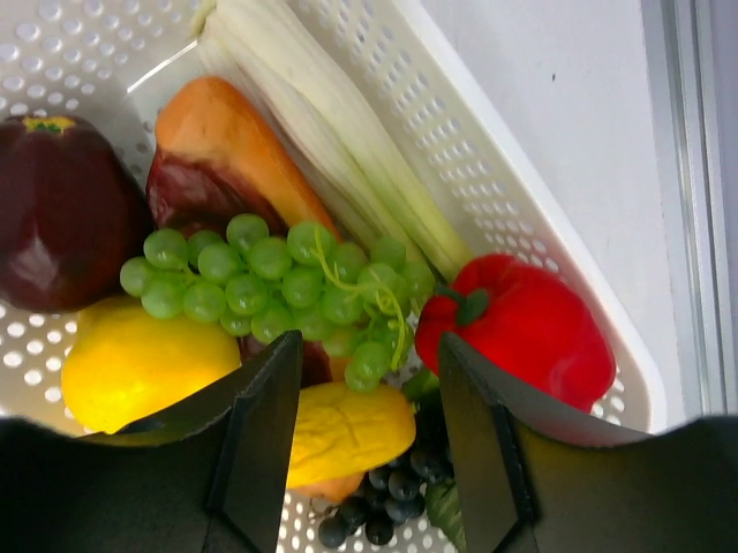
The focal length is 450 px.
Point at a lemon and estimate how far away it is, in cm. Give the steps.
Pixel: (134, 363)
Endpoints: (63, 389), (197, 322)
Apparent span = √((197 - 63)² + (389 - 322)²) = 150 px
Actual span ≈ 6.3 cm
Depth = focal length · actual span / apparent span = 450 · 6.3 / 150 = 18.9 cm
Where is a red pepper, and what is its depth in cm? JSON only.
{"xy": [511, 308], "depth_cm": 18.7}
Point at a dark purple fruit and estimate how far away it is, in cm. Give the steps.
Pixel: (381, 529)
Endpoints: (364, 529), (393, 529)
Apparent span = 393 - 364 = 29 px
Actual span ≈ 1.8 cm
Depth = focal length · actual span / apparent span = 450 · 1.8 / 29 = 27.9 cm
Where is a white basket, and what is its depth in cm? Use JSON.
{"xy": [100, 60], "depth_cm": 21.0}
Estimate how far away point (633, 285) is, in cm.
30.0
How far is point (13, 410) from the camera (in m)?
0.190
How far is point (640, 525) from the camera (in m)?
0.043
